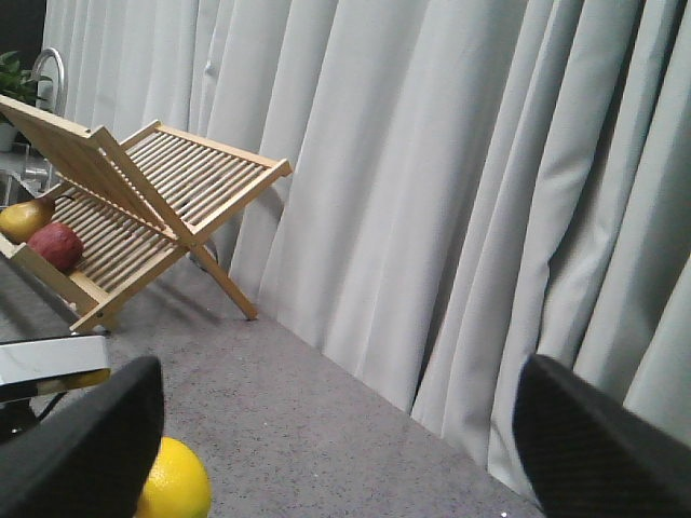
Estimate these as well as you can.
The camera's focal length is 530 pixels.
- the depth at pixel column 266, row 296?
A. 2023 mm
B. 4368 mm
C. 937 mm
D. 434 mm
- C
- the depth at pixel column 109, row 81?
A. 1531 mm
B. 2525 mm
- A
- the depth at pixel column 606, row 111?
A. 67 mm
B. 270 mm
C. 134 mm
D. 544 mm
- D
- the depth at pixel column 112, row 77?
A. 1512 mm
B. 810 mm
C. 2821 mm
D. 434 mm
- A
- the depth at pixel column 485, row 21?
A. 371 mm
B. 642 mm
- B
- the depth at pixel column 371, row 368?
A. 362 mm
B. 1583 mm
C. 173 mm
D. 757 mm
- D
